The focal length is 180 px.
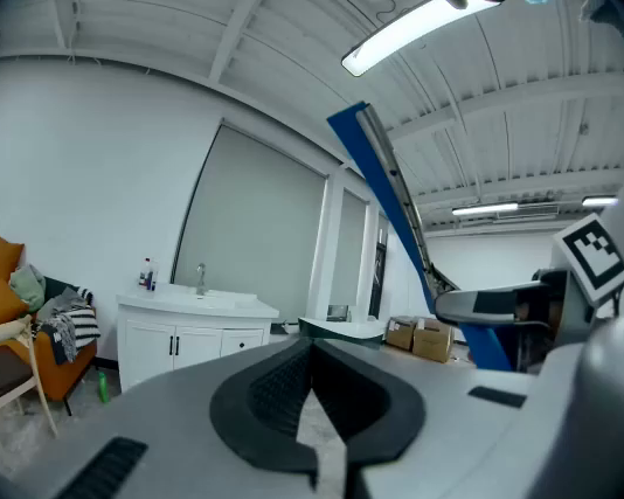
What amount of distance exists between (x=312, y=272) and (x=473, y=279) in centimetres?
414.2

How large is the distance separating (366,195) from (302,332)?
99.49 inches

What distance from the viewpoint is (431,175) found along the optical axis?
2601mm

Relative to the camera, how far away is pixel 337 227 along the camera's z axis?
2.508 meters

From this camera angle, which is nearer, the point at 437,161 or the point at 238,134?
the point at 238,134

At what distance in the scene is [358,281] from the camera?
309.2 centimetres

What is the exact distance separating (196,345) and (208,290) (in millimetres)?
566

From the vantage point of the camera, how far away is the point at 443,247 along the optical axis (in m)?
4.171

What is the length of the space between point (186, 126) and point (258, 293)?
75.88 inches

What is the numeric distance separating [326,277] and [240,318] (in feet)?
4.640

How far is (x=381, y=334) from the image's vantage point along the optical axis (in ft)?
6.677

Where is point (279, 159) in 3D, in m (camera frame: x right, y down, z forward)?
(-0.417, -1.177, 2.145)

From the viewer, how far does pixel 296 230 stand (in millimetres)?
2290

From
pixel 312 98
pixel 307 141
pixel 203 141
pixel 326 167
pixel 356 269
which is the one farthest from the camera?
pixel 356 269

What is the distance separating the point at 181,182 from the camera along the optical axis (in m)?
1.314

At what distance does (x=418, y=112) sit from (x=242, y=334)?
279.1 cm

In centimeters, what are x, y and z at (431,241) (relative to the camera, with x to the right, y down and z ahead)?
(336.9, -23.9, 443.6)

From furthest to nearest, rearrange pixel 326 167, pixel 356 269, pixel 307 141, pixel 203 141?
pixel 356 269
pixel 326 167
pixel 307 141
pixel 203 141

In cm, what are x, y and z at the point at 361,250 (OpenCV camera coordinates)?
(90.6, 2.0, 315.7)

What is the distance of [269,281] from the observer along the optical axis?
2.036 m

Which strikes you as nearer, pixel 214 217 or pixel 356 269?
pixel 214 217

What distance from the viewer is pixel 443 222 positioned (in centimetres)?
426.5

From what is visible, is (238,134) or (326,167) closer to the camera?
(238,134)
